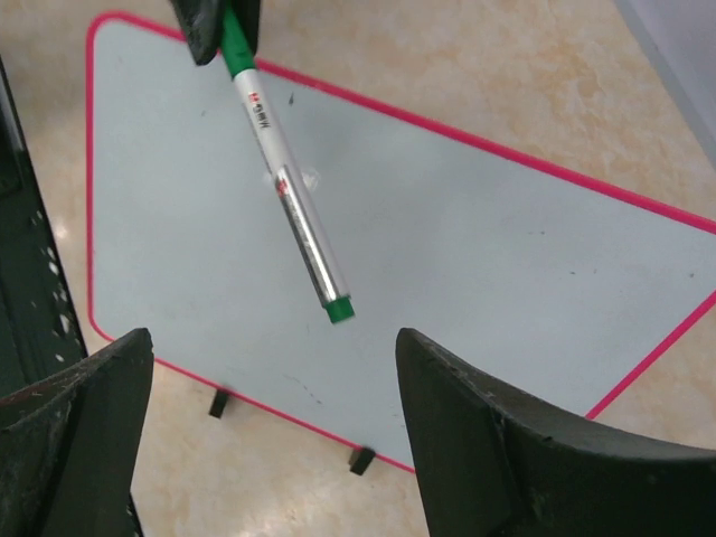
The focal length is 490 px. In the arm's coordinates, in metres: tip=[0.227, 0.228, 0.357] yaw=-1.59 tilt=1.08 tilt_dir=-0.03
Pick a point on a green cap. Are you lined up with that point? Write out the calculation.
Green cap: pixel (339, 308)
Where the gripper would land, going straight down: (274, 362)
Offset right in the image ~ 0.021 m
Offset up in the image ~ 0.011 m
Image right, in the arm's axes = (cos(yaw), sin(yaw)) = (cos(-1.59), sin(-1.59)) = (-0.019, -1.000)
Image up, in the arm's axes = (-sin(yaw), cos(yaw)) = (1.000, -0.019)
Move = offset right * image right + offset up * image up = 0.021 * (-0.019, -1.000) + 0.011 * (1.000, -0.019) = (0.011, -0.021) m
Goal = tip + move = (0.227, 0.228) + (0.011, -0.021) = (0.238, 0.207) m
Length of the move = sqrt(0.011**2 + (-0.021)**2) = 0.024 m
Lined up (within 0.02 m)? 0.024 >= 0.02, so no
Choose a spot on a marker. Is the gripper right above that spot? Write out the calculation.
Marker: pixel (237, 53)
Where the gripper would land, going straight down: (274, 362)
Offset right in the image ~ -0.015 m
Offset up in the image ~ 0.106 m
Image right, in the arm's axes = (cos(yaw), sin(yaw)) = (cos(-1.59), sin(-1.59)) = (-0.019, -1.000)
Image up, in the arm's axes = (-sin(yaw), cos(yaw)) = (1.000, -0.019)
Move = offset right * image right + offset up * image up = -0.015 * (-0.019, -1.000) + 0.106 * (1.000, -0.019) = (0.106, 0.013) m
Goal = tip + move = (0.227, 0.228) + (0.106, 0.013) = (0.333, 0.241) m
Length of the move = sqrt(0.106**2 + 0.013**2) = 0.107 m
Lined up (within 0.02 m)? 0.107 >= 0.02, so no
